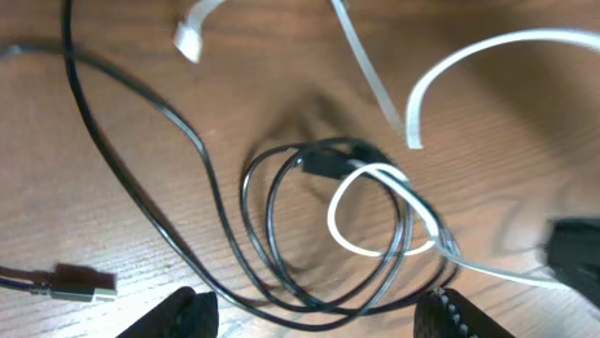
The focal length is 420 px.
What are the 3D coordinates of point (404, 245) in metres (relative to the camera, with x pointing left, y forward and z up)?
(-0.084, 0.334, -0.061)

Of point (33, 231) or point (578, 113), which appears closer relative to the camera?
point (33, 231)

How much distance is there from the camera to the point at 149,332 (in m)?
0.072

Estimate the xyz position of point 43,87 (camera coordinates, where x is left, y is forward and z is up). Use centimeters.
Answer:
(14.4, 24.1, 4.6)

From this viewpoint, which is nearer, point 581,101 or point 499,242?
point 499,242

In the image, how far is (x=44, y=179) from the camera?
0.242 meters

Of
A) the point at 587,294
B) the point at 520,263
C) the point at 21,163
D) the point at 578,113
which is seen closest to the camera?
the point at 587,294

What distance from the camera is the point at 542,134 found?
405 mm

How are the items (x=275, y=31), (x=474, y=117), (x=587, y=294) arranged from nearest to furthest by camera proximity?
(x=587, y=294) < (x=275, y=31) < (x=474, y=117)

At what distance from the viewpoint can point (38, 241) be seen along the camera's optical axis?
9.51 inches

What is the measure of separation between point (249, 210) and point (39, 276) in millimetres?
126

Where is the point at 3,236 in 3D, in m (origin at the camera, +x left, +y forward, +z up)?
(0.162, 0.235, -0.037)

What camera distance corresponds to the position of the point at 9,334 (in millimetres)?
237

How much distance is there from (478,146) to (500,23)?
0.389 ft

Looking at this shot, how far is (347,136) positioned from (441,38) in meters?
0.127

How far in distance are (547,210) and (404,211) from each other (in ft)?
0.586

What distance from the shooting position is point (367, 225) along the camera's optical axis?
1.071ft

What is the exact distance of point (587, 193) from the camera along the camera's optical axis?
0.435 meters

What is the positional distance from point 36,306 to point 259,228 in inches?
5.34

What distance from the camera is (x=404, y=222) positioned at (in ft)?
1.102

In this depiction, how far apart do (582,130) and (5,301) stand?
513 millimetres

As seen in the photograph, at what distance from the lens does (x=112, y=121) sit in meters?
0.255

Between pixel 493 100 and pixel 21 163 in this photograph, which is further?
pixel 493 100
